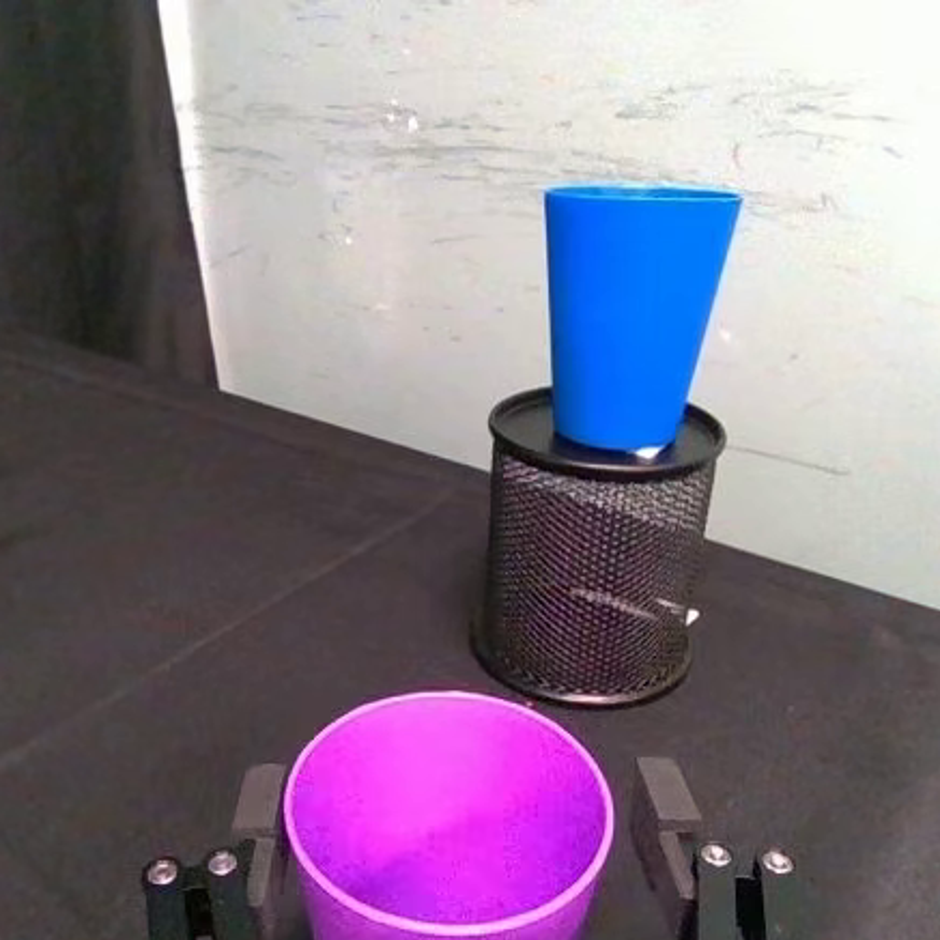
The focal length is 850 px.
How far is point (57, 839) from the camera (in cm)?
25.6
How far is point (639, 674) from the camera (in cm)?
31.6
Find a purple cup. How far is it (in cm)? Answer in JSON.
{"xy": [450, 818], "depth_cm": 20.3}
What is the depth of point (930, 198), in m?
0.547
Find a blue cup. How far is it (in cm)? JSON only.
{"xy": [637, 252], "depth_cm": 25.6}
